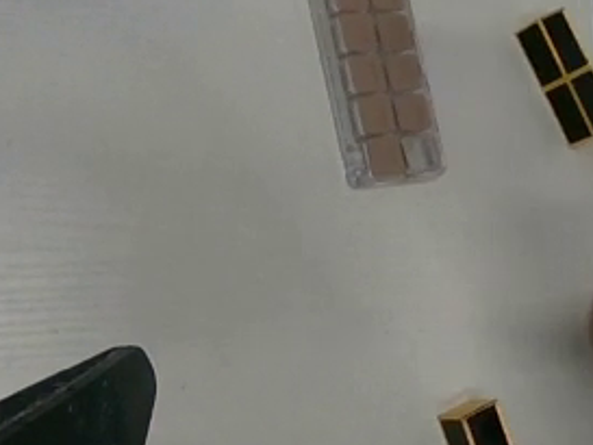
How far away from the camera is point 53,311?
349 mm

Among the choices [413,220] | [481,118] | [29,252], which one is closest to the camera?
[29,252]

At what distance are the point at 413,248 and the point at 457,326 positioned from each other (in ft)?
0.149

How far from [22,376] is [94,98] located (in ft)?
0.383

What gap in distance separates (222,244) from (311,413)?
85mm

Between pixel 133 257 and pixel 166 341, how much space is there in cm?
3.8

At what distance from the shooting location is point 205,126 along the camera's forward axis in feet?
1.277

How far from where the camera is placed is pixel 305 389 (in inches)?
15.03

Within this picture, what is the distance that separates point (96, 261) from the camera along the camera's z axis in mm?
359

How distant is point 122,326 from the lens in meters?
0.357

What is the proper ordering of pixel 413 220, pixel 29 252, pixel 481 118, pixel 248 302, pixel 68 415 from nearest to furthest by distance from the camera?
pixel 68 415 < pixel 29 252 < pixel 248 302 < pixel 413 220 < pixel 481 118

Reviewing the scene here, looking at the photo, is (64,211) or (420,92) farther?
(420,92)

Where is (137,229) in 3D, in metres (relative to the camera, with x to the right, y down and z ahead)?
(-0.064, 0.003, 0.368)

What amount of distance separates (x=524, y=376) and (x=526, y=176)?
0.110 meters

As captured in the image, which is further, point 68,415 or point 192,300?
point 192,300

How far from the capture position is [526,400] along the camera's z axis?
1.403 ft

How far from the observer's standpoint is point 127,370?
0.144 meters

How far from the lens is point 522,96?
0.467 m

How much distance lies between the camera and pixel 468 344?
420mm

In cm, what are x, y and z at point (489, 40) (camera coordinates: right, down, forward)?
(10.7, -10.1, 46.5)

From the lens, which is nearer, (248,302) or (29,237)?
(29,237)

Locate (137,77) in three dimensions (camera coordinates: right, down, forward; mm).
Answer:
(-66, -62, 382)

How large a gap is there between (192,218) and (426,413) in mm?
144
